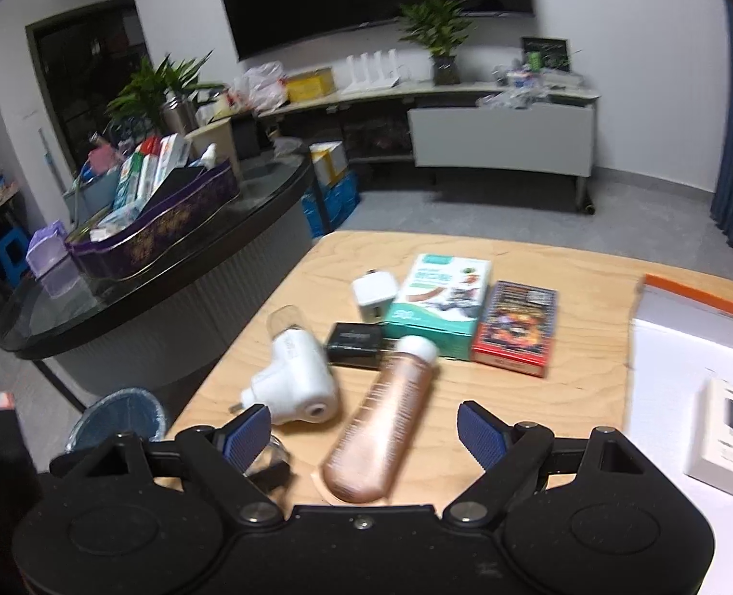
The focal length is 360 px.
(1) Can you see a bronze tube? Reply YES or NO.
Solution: YES
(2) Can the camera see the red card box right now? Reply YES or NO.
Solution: YES
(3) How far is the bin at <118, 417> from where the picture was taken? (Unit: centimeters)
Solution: 46.6 centimeters
